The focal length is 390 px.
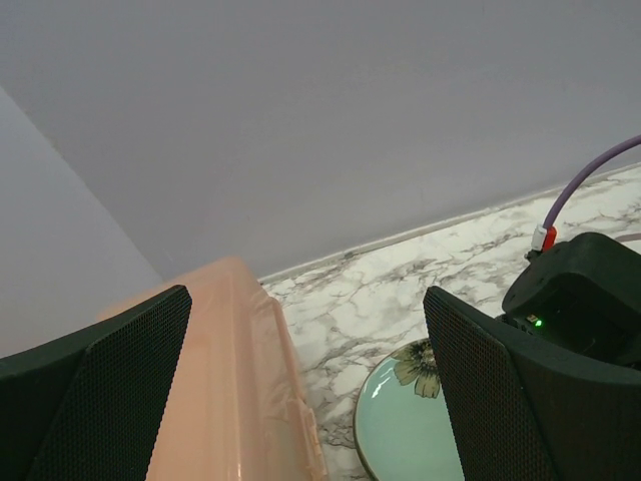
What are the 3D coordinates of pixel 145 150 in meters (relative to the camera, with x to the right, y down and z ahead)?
(-0.282, -0.150, 0.620)

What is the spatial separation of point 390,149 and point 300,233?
0.725 ft

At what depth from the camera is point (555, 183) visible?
27.08 inches

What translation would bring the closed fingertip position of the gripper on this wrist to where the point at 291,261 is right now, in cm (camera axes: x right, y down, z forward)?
(-5.4, 1.2, 61.7)

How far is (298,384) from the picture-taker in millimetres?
414

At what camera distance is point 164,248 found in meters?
0.733

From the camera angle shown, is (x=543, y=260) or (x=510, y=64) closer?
(x=543, y=260)

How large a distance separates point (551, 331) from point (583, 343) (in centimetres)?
1.6

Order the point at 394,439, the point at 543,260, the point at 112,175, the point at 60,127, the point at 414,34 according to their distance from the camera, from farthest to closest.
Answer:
the point at 112,175, the point at 60,127, the point at 414,34, the point at 394,439, the point at 543,260

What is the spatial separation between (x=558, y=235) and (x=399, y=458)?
1.350 feet

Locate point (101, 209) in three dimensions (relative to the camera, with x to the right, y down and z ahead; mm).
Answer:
(-378, -60, 664)

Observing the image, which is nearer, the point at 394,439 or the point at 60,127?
the point at 394,439

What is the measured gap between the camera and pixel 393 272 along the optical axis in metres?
0.661

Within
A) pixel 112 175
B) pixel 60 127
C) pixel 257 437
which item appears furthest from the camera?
pixel 112 175

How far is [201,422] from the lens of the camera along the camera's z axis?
301 mm

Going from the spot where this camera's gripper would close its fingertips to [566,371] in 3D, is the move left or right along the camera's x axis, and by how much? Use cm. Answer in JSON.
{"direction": "right", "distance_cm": 5.0}

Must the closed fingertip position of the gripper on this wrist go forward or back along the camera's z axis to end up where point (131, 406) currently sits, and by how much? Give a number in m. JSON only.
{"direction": "back", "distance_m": 0.043}

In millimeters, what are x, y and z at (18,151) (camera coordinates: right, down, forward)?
(-422, -130, 537)

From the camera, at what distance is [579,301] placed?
8.26 inches

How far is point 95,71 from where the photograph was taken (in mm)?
547

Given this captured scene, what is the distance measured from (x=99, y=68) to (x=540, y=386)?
652 mm

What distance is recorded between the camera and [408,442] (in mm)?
436

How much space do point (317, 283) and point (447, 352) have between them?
0.579 meters

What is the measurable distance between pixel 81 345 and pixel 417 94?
1.951ft

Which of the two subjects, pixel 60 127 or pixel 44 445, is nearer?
pixel 44 445

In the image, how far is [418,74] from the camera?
573 millimetres

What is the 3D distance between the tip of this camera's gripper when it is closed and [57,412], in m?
0.087
